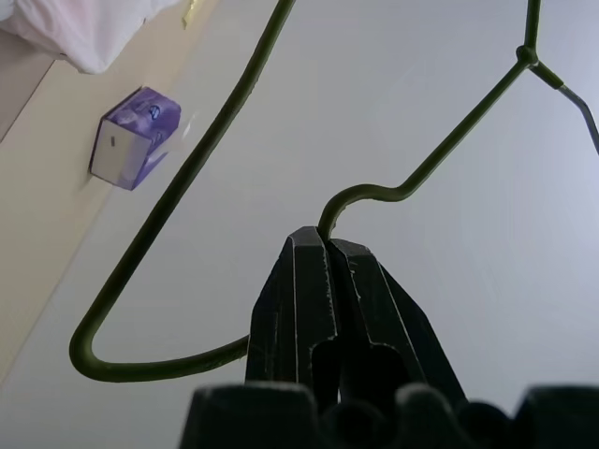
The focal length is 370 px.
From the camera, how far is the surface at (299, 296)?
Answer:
66 millimetres.
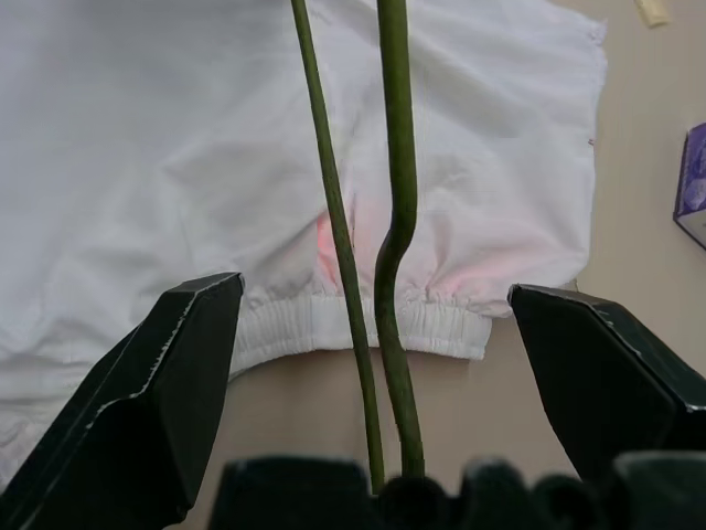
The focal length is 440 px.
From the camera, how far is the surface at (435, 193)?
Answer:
263 millimetres.
